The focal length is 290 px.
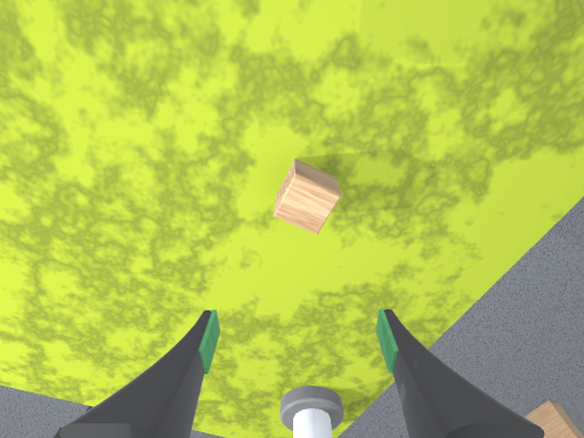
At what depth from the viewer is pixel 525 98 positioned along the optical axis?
0.228 meters

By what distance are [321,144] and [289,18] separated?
0.092 m

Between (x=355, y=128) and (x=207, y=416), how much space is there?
465mm

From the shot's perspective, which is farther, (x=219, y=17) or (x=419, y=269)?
(x=419, y=269)

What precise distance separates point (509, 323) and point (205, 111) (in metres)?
2.058

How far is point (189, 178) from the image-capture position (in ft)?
0.858

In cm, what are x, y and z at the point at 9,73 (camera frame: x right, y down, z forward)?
(-21.4, -11.0, 22.2)

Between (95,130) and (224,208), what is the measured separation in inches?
4.80

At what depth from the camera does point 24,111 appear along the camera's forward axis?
0.235 meters

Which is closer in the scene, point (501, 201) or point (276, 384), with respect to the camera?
point (501, 201)

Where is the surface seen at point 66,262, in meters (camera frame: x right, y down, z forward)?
(-0.237, 0.046, 0.307)

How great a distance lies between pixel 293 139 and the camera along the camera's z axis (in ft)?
0.802

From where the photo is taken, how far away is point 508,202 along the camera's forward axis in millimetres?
271

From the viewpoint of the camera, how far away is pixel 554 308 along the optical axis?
5.287 ft

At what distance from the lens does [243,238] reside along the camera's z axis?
29.2cm

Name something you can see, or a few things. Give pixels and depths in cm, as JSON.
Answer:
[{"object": "block", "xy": [306, 197], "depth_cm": 22.6}]

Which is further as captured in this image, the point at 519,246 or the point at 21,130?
the point at 519,246

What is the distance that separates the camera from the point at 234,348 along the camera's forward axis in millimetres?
370
